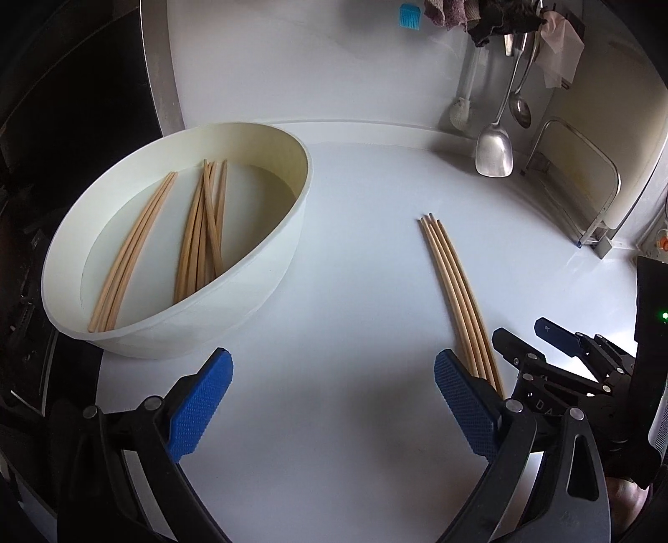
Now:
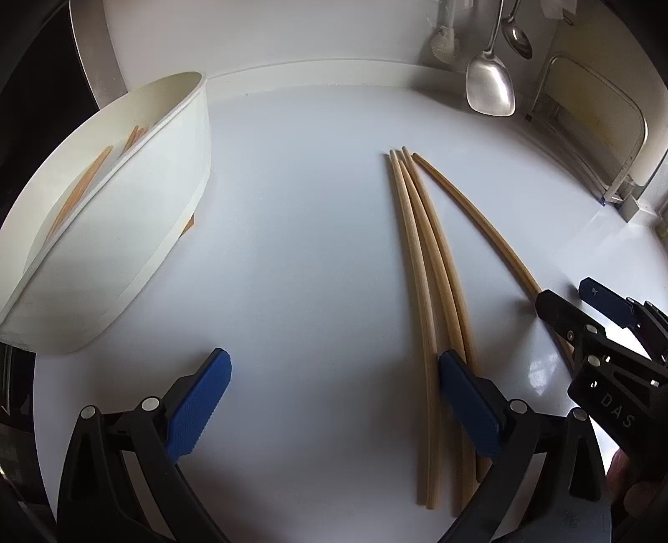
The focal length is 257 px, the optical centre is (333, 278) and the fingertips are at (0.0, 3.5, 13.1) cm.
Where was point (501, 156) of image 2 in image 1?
[499, 217]
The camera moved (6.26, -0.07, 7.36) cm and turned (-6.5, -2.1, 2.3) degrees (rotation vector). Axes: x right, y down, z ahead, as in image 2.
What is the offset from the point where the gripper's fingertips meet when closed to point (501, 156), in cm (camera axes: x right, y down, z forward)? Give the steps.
Match in image 1: (499, 217)
Lens distortion: too large to triangulate
Depth ~ 20.7 cm
Right of the camera ~ 17.8 cm
Down from the camera ~ -12.9 cm
Offset = (right, down, depth) - fingertips = (17.8, -12.9, 20.7) - (0.0, 3.5, 13.1) = (17.8, -16.4, 7.6) cm
Between the fingers? no
